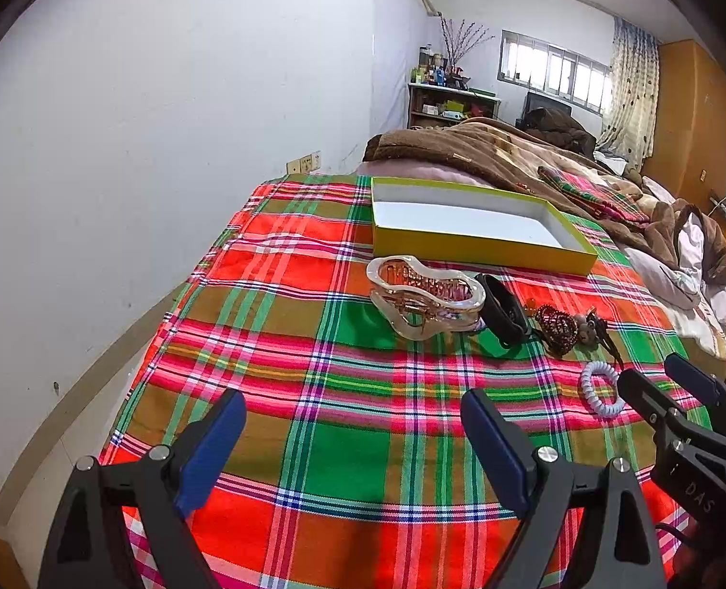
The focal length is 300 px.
### How far away from the viewer does the spot at pixel (367, 125) sit?
[1] 3.586 meters [2] 1.654 meters
2

### Give me the range from the camera to the spot at pixel (481, 215).
[1] 0.189 meters [2] 0.380 meters
2

### How much extra distance from the camera does the spot at pixel (387, 94) have compared with the spot at pixel (362, 319)?
[1] 0.405 meters [2] 1.491 meters [3] 2.859 meters [4] 0.777 meters
2

### What's the distance between the spot at pixel (486, 291) and the spot at pixel (481, 215)?
[1] 0.143 meters [2] 0.094 meters [3] 0.219 meters [4] 0.061 meters
3

### Please estimate how far the spot at pixel (367, 125) lies from the spot at pixel (297, 528).
[1] 6.308 meters [2] 1.951 meters [3] 3.508 meters [4] 11.343 meters
2

### What's the depth of the spot at pixel (297, 528) in this frame?
[1] 0.112 meters [2] 0.027 meters [3] 0.055 meters
1

